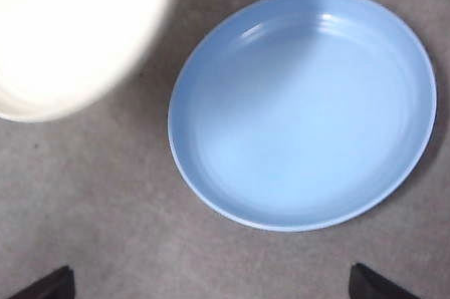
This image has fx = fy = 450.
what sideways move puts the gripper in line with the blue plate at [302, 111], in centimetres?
Right by 7.2 centimetres

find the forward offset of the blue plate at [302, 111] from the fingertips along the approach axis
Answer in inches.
9.8 inches

